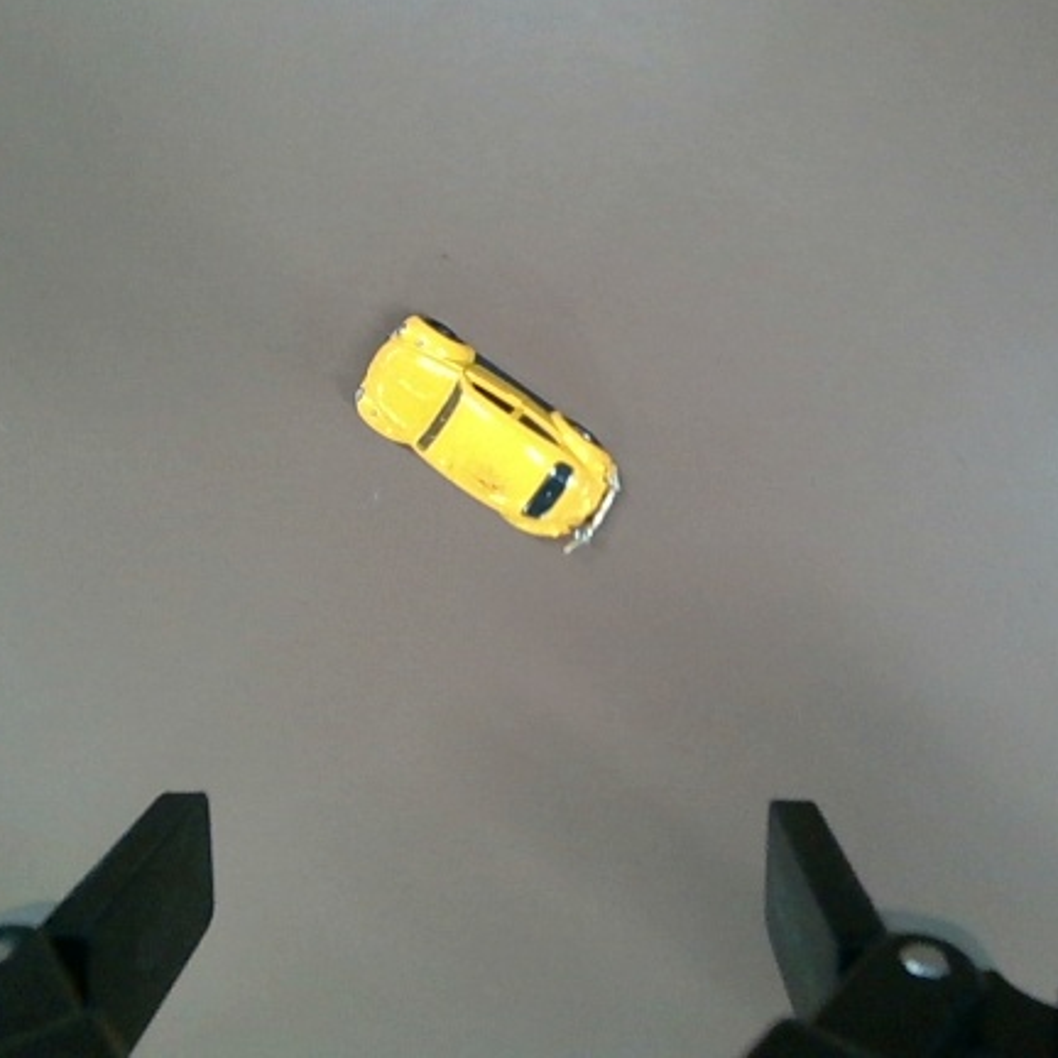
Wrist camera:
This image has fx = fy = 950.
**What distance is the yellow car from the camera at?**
36 cm

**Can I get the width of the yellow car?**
5 cm

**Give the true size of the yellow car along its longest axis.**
11 cm

